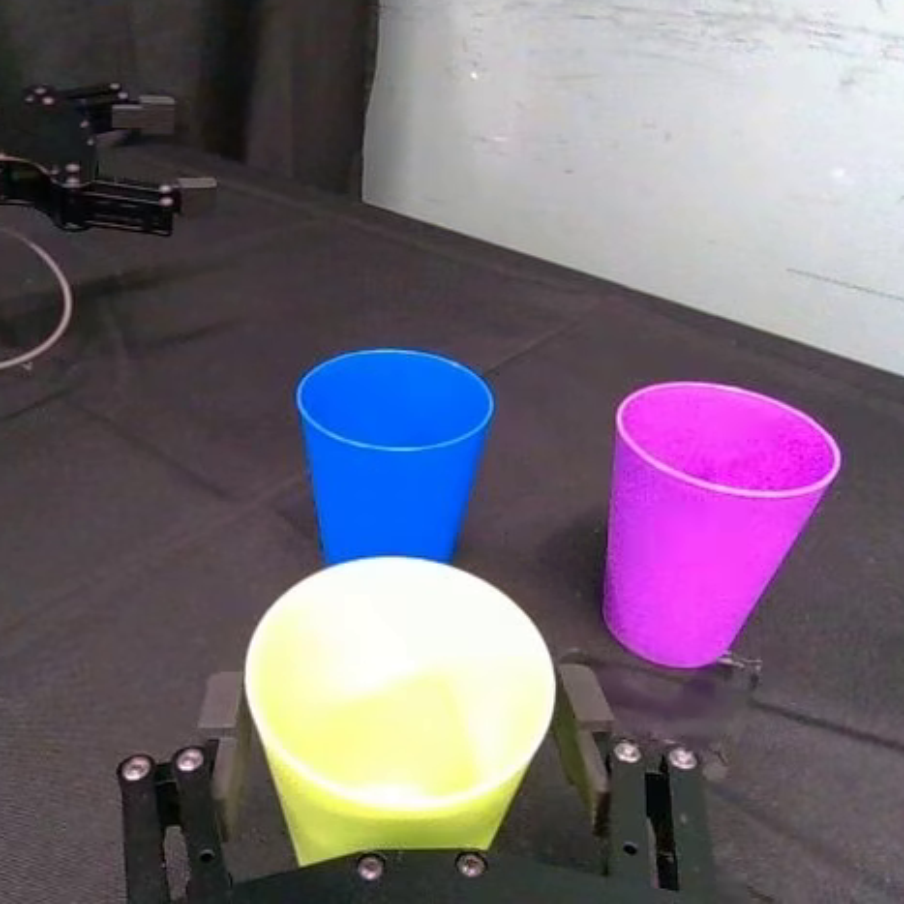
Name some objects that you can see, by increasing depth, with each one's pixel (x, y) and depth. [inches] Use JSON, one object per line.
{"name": "purple cup", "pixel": [783, 515], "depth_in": 8.3}
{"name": "blue cup", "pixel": [393, 438], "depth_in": 11.5}

